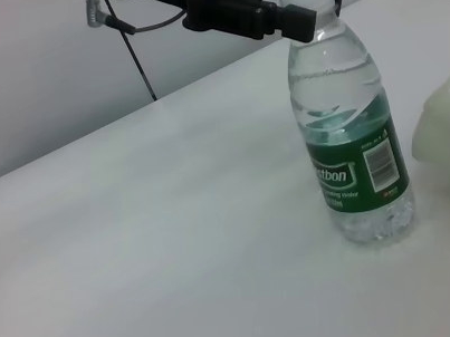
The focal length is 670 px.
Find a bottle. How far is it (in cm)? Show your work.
Location: (338, 98)
Opposite edges: (298, 124), (385, 95)
Span in pixels = sqrt((385 - 298)^2 + (124 - 95)^2) = 92 px
Real span ≈ 5.7 cm
Depth = focal length * real span / span in pixels = 670 * 5.7 / 92 = 41.5 cm
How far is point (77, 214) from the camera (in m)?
0.663
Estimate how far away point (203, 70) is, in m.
0.901
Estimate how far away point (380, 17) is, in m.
0.809
